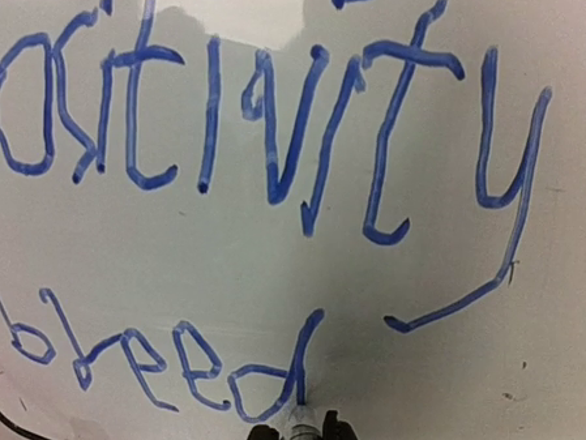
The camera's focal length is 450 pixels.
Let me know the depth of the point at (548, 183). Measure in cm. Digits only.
10.3
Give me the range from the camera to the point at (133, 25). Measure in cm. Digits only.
10.0
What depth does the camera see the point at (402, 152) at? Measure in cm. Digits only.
10.5
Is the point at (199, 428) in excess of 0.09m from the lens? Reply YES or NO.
YES
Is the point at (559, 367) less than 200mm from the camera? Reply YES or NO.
YES
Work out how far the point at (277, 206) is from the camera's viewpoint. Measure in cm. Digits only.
11.5
